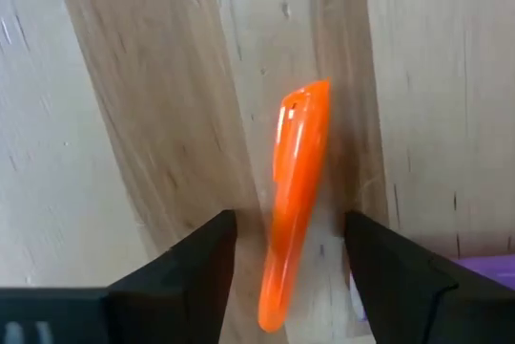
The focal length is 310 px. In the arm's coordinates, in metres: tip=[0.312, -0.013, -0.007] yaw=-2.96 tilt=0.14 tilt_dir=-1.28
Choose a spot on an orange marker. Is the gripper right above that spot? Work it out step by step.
Orange marker: pixel (293, 206)
Where the gripper would land: (296, 229)
Error right in the image ≈ -0.003 m
Error up in the image ≈ 0.014 m
Image right, in the arm's axes = (cos(yaw), sin(yaw)) = (cos(-2.96), sin(-2.96)) = (-0.984, -0.181)
Image up, in the arm's axes = (-sin(yaw), cos(yaw)) = (0.181, -0.984)
Move = error right · image right + error up · image up = -0.003 · (-0.984, -0.181) + 0.014 · (0.181, -0.984) = (0.005, -0.013) m
New position = tip + move = (0.312, -0.013) + (0.005, -0.013) = (0.317, -0.026) m
Length of the move = √(0.005² + (-0.013)²) = 0.014 m
Lined up (within 0.02 m)? 0.014 < 0.02, so yes
